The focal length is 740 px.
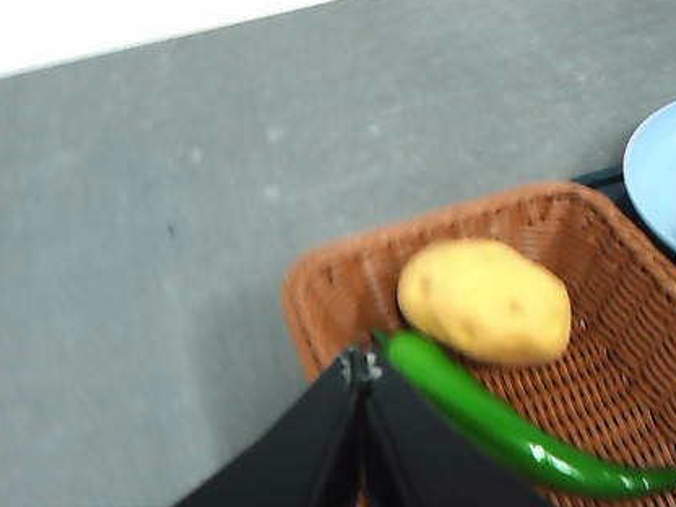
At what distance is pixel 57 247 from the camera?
0.54m

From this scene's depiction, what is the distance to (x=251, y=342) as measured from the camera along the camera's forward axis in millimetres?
456

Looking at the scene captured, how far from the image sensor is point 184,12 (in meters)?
0.70

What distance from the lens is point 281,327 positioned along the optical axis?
1.511ft

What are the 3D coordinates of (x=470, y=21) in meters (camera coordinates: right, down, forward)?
(0.127, -0.222, 0.695)

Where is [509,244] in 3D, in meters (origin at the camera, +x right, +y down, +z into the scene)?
(0.103, -0.005, 0.438)

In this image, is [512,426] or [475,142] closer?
[512,426]

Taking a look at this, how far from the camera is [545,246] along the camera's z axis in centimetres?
44.0

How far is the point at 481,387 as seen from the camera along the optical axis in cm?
37.3

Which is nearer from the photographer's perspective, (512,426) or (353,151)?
(512,426)

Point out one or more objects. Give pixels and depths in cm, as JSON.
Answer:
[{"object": "green chili pepper", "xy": [519, 433], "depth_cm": 35.0}, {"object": "wicker basket", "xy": [673, 387], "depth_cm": 36.7}]

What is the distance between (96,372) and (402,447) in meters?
0.39

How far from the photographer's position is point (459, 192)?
20.87 inches

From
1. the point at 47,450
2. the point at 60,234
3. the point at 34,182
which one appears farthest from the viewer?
the point at 34,182

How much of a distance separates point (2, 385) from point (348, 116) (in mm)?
326

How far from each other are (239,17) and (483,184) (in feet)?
1.07

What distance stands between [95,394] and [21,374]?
0.171 ft

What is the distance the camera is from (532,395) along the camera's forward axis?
0.40 metres
